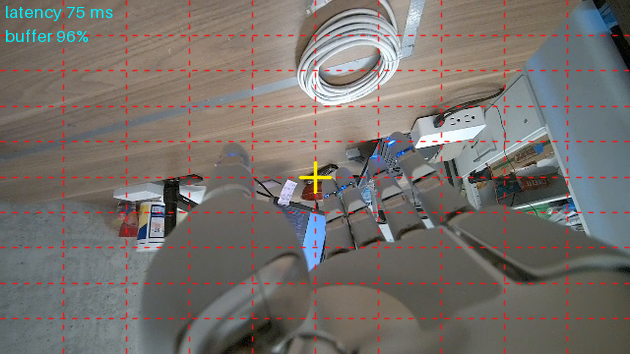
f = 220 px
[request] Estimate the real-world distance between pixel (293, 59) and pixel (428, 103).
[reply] Roughly 309mm
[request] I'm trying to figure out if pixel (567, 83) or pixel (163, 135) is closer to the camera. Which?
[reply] Pixel (163, 135)
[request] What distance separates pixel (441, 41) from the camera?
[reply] Roughly 320mm
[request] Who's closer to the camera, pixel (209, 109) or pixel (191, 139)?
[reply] Pixel (209, 109)
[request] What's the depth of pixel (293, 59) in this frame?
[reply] Roughly 322mm
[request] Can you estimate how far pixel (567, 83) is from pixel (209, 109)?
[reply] Roughly 1713mm
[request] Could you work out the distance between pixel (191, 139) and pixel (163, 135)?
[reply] Roughly 51mm
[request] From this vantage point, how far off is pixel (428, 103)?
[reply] Roughly 465mm
